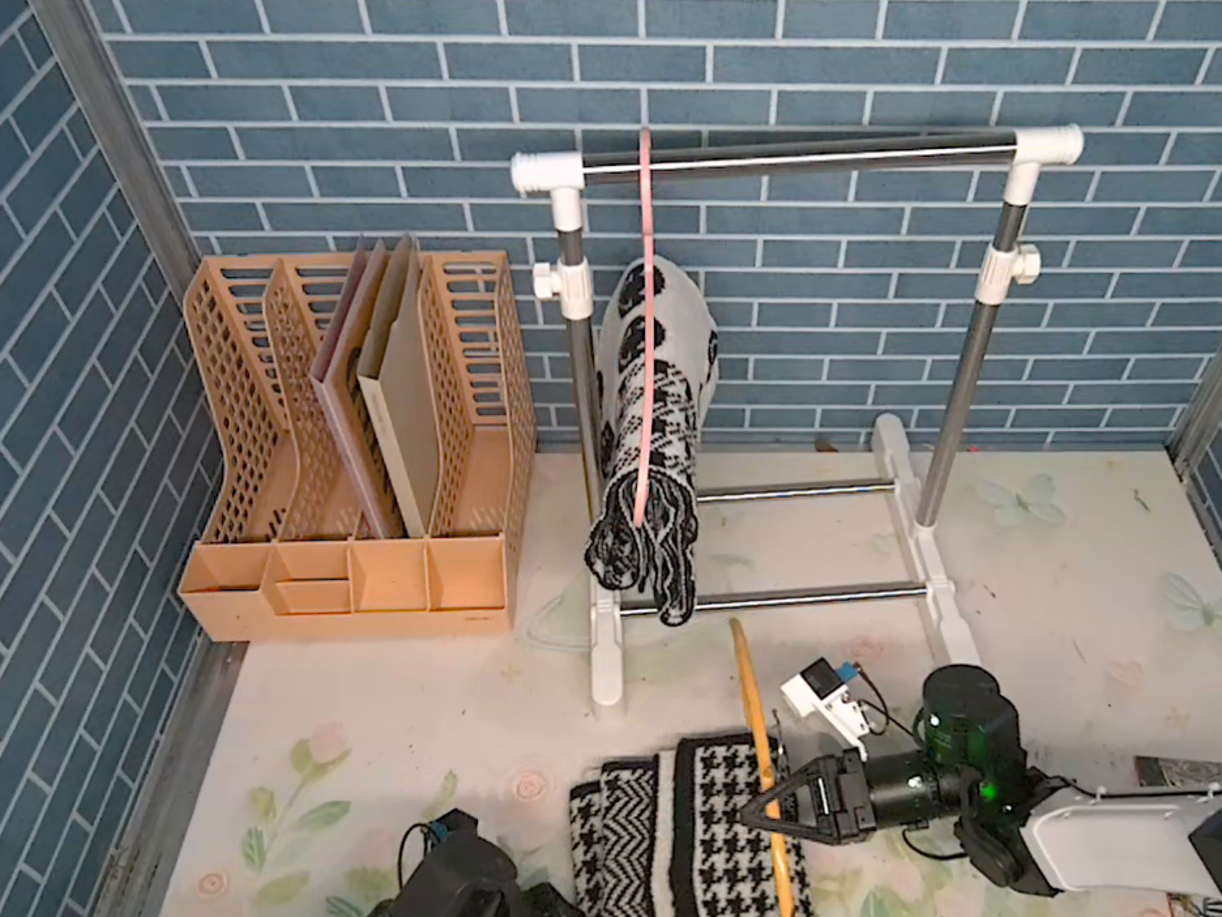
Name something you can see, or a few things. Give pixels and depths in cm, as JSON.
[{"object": "white and steel clothes rack", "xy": [939, 588], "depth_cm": 105.2}, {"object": "beige folder", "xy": [400, 396], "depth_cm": 89.6}]
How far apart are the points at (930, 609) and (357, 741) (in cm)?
61.7
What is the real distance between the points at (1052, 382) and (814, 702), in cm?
62.1
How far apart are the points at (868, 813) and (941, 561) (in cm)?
43.2
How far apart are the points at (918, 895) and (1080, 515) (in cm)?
54.2
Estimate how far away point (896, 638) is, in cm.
105.6
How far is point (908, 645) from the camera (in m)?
1.052
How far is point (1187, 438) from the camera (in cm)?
124.2
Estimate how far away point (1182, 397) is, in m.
1.222
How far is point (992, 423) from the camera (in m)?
1.244
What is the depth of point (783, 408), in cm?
122.6
